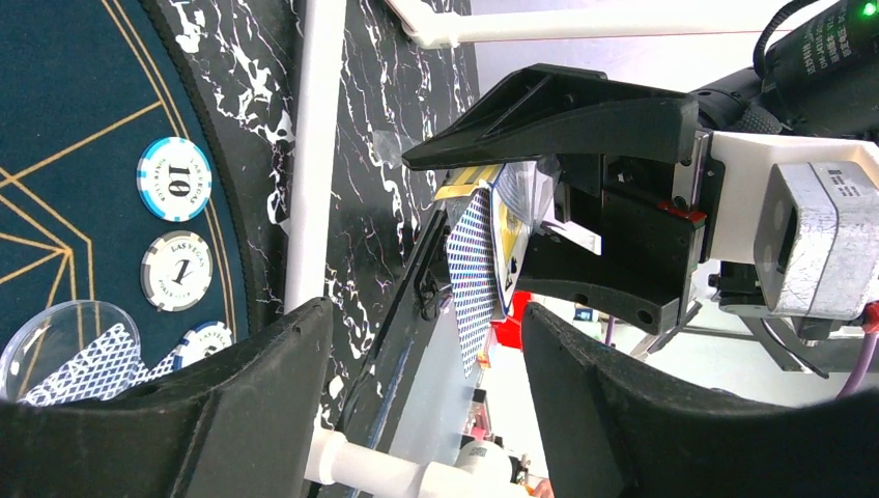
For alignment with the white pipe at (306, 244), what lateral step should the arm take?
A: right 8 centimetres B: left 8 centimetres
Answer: B
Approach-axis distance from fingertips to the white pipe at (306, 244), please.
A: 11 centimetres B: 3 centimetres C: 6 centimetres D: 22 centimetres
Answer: A
